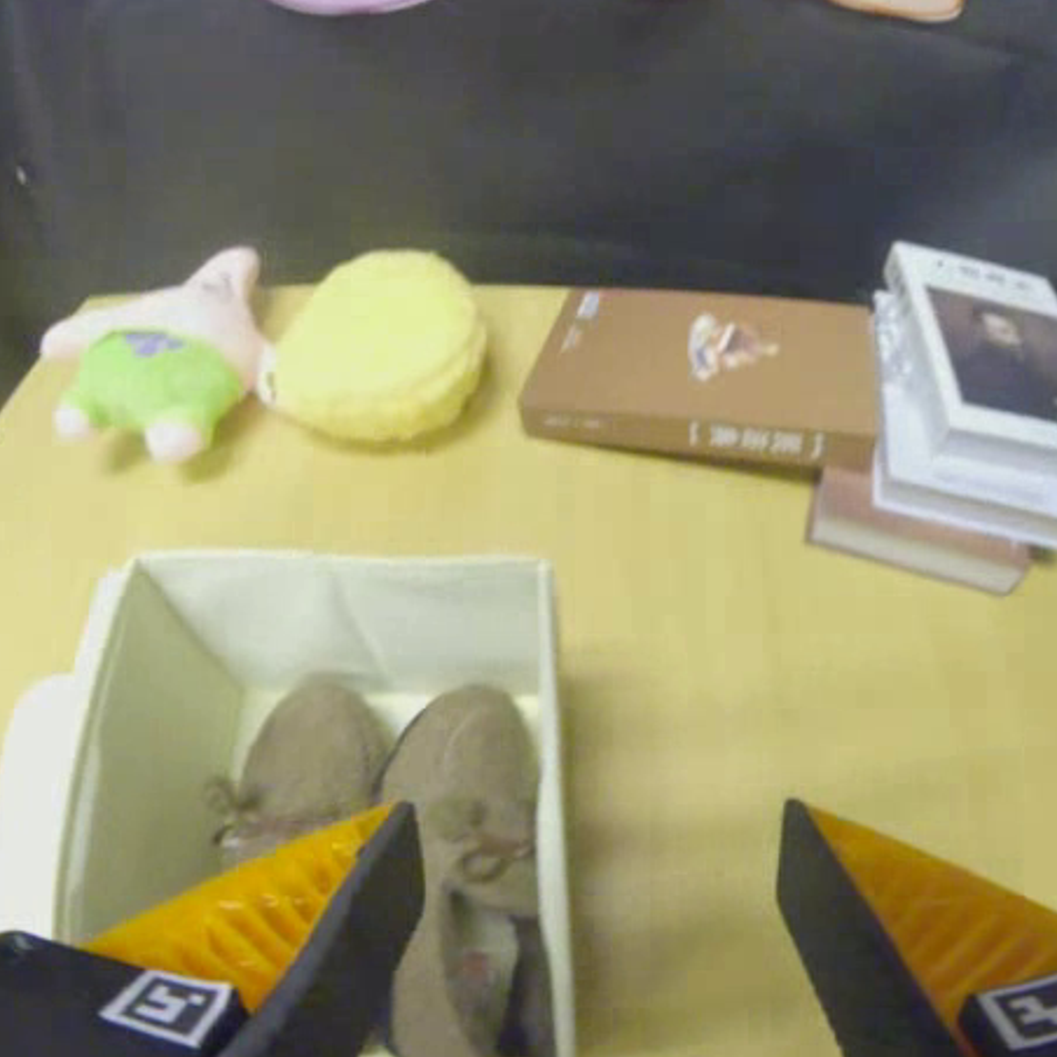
Input: If the brown book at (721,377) slid sideways at a constant speed, which way, right or left, would get it out of the photo later?
Output: Left
Input: If a cloth is pulled across the picture starting from the right edge, which gets covered first: the brown book or the yellow round plush?
Output: The brown book
